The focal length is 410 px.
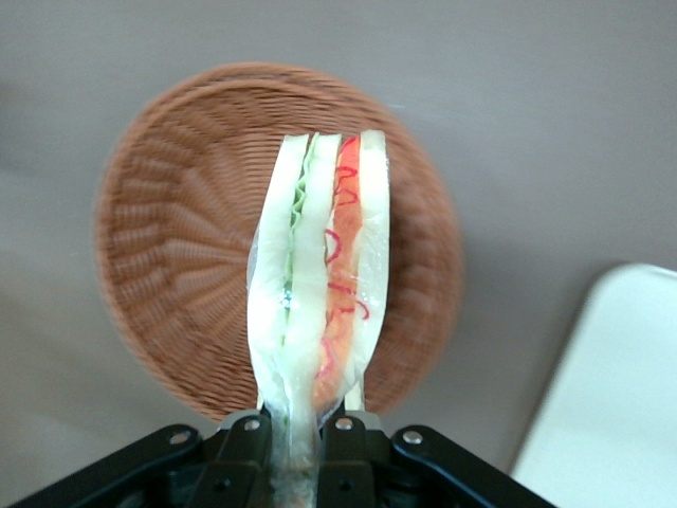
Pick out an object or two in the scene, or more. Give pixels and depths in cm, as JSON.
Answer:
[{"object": "sandwich", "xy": [318, 275], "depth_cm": 13.6}]

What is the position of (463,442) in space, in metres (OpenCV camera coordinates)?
(0.111, 0.166, 0.370)

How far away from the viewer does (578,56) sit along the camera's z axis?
0.289m

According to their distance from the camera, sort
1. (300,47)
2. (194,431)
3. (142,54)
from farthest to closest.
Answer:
(142,54), (300,47), (194,431)

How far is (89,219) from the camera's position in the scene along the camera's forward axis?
0.396 metres

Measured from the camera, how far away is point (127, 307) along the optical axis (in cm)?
35.3

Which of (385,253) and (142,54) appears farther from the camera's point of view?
(142,54)

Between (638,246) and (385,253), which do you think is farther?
(638,246)

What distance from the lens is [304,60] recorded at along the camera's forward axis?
32.6 cm

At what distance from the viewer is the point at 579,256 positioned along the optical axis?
1.042 feet

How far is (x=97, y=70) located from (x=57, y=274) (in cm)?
20.5

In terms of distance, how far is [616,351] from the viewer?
0.326m

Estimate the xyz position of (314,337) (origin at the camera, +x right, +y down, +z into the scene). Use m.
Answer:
(-0.008, 0.024, 0.129)

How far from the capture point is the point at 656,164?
294 mm

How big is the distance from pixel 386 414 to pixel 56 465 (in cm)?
39.7

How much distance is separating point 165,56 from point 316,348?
328 millimetres

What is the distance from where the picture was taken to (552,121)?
301 mm

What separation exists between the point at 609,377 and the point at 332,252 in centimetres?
30.8
